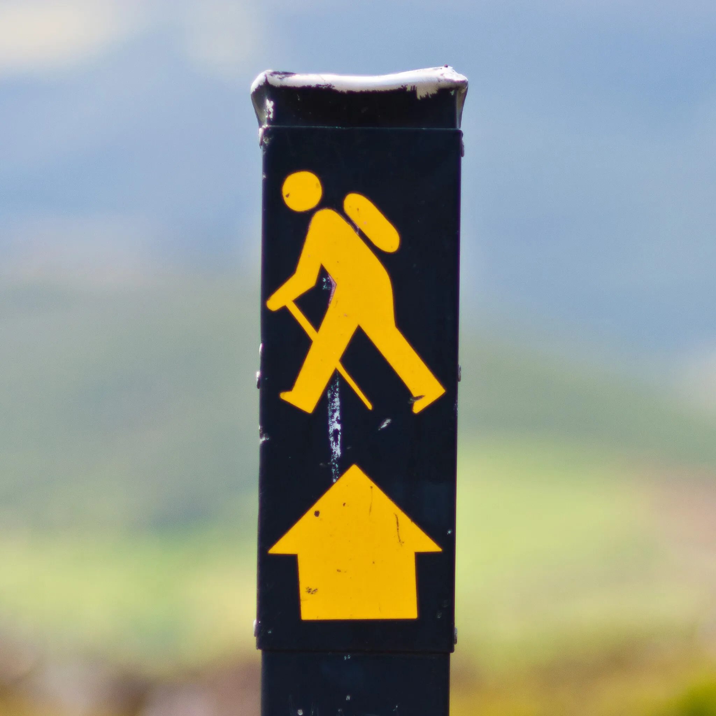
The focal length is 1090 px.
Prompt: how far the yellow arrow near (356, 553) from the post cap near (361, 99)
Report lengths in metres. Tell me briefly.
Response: About 0.224 metres, straight-line.

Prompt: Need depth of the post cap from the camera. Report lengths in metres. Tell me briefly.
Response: 0.540 metres, roughly.

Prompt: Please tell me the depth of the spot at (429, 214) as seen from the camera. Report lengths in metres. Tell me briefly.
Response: About 0.537 metres from the camera.

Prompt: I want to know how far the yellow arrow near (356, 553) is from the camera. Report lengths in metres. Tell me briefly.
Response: Estimated at 0.539 metres.

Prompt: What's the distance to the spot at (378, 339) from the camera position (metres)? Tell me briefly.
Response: 0.535 metres from the camera.

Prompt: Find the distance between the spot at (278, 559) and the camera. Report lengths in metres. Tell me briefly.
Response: I'd estimate 0.538 metres.

